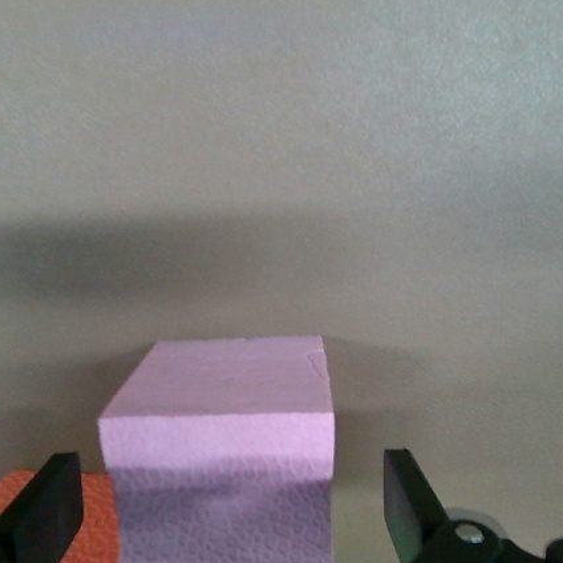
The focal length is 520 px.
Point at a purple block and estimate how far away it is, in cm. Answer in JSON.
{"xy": [218, 429], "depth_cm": 12.8}
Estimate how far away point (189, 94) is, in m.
0.172
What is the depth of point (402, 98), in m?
0.170
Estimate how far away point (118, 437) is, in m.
0.130
